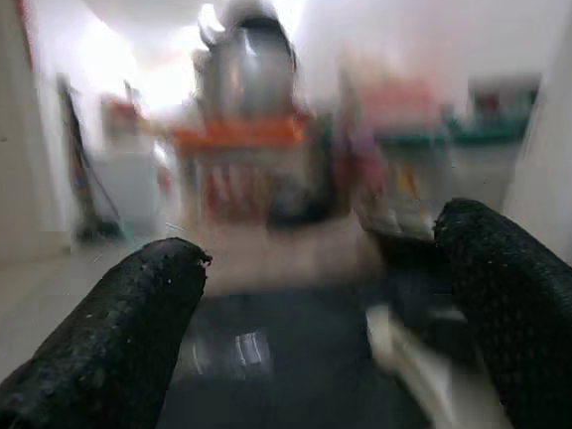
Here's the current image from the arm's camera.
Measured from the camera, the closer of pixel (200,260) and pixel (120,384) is pixel (120,384).
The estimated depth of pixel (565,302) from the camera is 6.0 centimetres.
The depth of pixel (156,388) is 7.2 centimetres.
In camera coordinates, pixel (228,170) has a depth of 103.9 centimetres.
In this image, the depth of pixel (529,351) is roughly 6.5 centimetres.
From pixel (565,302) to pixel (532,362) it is 1.2 centimetres.
